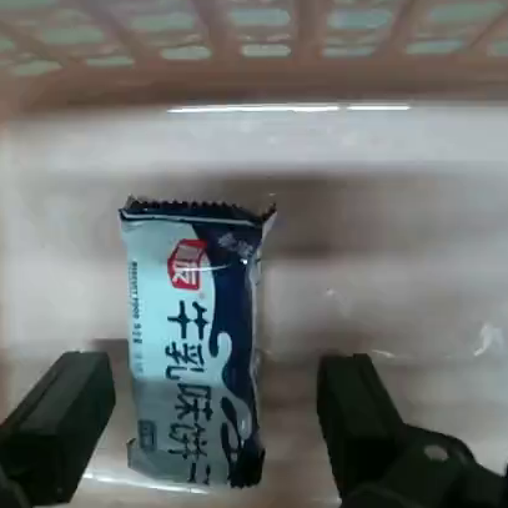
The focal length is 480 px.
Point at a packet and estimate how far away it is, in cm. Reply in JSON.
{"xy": [192, 252], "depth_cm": 14.6}
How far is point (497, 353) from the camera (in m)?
0.161
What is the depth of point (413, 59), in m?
0.135
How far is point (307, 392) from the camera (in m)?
0.168
